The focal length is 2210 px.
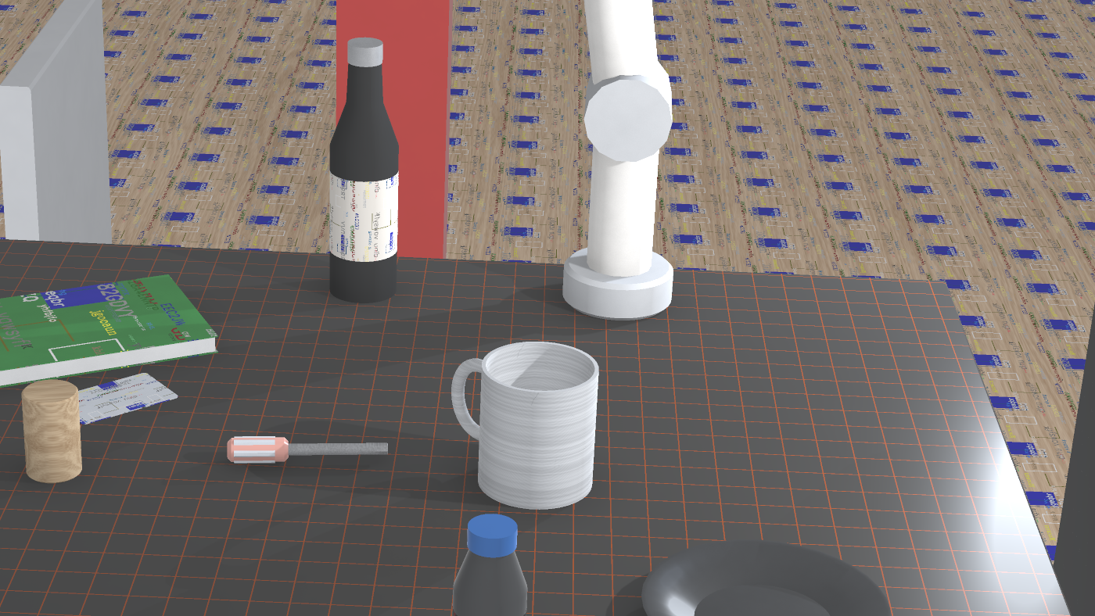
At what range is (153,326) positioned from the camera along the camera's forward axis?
185.8 centimetres

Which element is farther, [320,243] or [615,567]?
[320,243]

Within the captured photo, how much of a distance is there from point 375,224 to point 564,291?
180 mm

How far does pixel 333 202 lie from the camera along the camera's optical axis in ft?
6.342

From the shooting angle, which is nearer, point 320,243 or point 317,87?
point 320,243

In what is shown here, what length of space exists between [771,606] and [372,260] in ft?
1.904

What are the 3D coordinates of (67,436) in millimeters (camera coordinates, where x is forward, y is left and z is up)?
(1627, 353, -95)

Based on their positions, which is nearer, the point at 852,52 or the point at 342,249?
the point at 342,249

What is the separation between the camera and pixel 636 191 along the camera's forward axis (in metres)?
1.917

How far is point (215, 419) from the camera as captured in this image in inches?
68.61

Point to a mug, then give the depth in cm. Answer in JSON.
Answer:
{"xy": [533, 425], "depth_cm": 160.5}

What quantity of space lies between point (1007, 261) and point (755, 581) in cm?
305.6

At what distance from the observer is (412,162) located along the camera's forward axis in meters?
4.104

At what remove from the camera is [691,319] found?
6.418 feet

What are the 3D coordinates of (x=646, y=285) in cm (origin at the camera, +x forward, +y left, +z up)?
(193.8, -8.7, 2.0)

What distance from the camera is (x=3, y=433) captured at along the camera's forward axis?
67.17 inches

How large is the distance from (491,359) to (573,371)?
65 millimetres

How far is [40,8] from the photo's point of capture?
5778mm
